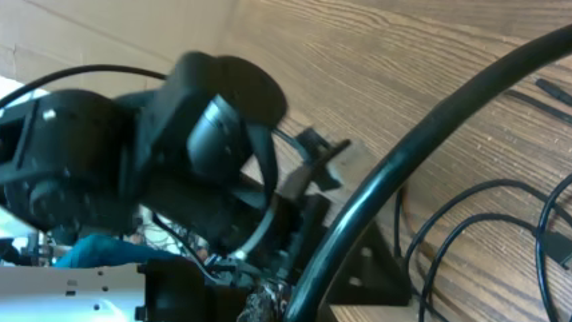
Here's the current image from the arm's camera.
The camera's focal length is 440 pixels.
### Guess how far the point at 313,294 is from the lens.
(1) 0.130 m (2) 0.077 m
(2)

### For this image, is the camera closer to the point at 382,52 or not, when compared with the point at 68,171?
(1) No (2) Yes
(1)

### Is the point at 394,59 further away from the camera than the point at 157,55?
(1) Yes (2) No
(2)

